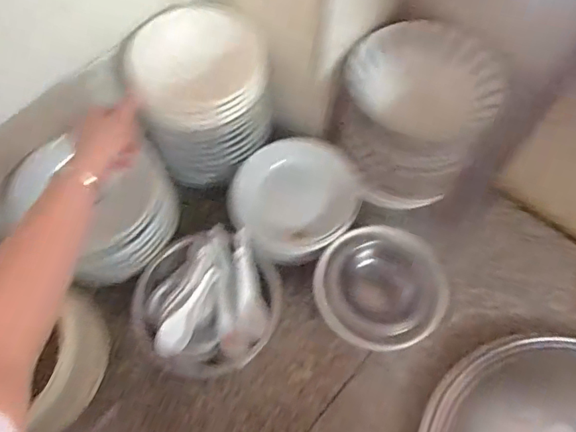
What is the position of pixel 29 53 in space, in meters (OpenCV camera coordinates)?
(-0.308, -0.194, 0.595)

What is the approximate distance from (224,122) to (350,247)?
247 mm

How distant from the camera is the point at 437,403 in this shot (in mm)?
670

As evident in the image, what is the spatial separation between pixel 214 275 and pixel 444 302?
321mm

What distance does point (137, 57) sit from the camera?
679mm

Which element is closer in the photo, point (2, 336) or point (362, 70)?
point (2, 336)

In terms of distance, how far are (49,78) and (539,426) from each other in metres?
0.745

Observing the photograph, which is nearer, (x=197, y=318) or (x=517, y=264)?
(x=197, y=318)

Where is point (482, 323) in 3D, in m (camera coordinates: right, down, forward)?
(0.286, 0.158, 0.740)

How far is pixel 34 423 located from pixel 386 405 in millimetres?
474

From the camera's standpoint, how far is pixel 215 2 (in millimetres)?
718

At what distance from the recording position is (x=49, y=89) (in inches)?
25.27

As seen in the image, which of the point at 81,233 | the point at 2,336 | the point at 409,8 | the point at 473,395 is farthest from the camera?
the point at 409,8

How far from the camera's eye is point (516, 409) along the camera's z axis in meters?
0.630

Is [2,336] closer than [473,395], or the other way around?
[2,336]

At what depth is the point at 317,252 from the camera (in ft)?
2.380

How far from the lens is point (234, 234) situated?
721mm

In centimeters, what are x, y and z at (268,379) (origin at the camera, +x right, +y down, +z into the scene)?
(-2.8, 23.3, 71.3)

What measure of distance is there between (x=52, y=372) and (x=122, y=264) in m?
0.153

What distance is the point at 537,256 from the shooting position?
0.800 metres

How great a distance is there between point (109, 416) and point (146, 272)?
203 millimetres

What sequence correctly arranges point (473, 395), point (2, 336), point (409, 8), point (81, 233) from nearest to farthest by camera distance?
point (2, 336) → point (81, 233) → point (473, 395) → point (409, 8)

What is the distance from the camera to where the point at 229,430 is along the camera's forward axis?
0.689 m
